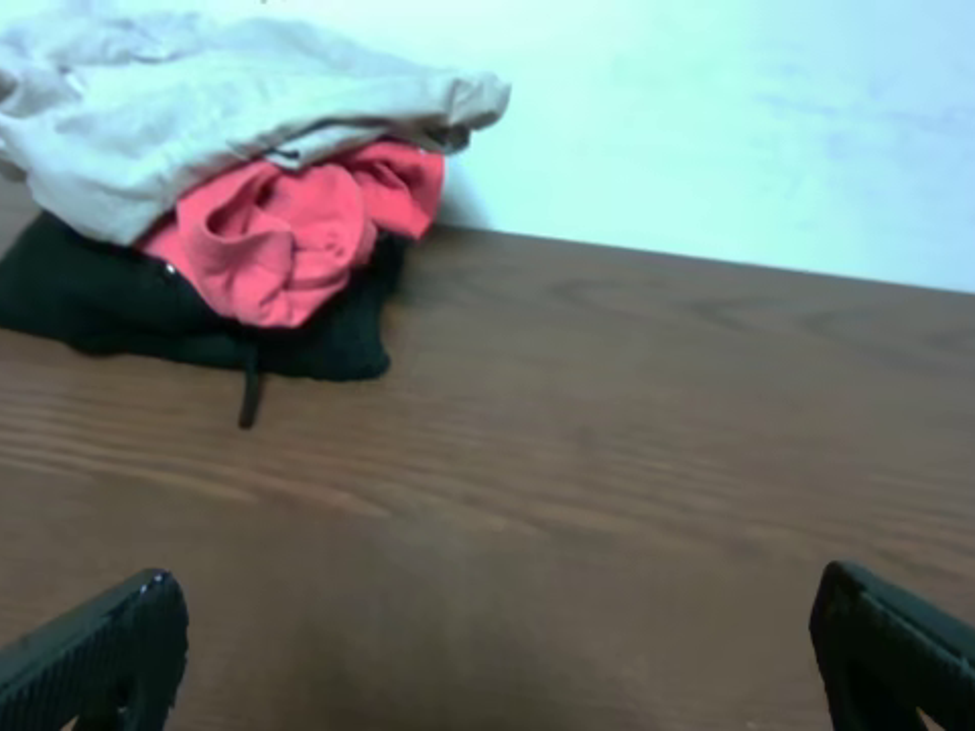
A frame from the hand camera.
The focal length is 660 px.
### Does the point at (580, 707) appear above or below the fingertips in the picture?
below

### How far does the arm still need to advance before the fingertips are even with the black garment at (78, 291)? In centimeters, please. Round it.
~26 centimeters

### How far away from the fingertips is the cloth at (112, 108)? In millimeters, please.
~318 millimeters

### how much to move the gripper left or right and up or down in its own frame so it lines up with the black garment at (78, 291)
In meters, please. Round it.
0.22 meters left, 0.05 meters down

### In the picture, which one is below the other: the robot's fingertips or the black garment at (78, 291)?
the robot's fingertips

